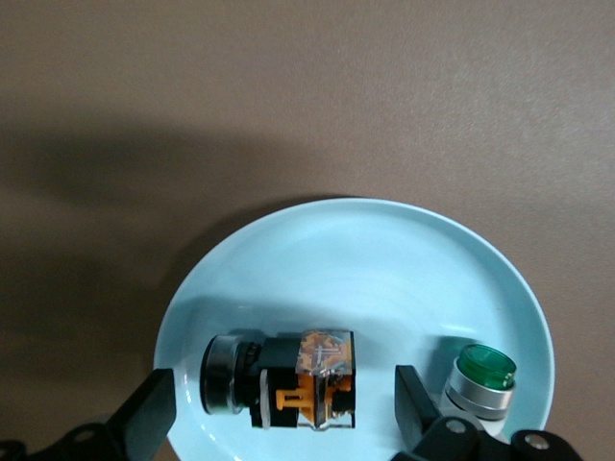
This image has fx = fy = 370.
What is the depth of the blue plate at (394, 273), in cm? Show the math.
True size ≈ 17.2 cm
Edges: (159, 332), (546, 327)
Size in the image = √((546 − 159)² + (332 − 327)²) = 387 px
Distance = focal length × true size / size in the image = 370 × 17.2 / 387 = 16.4 cm
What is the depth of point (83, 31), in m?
0.154
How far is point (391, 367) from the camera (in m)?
0.187
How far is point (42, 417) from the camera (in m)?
0.201
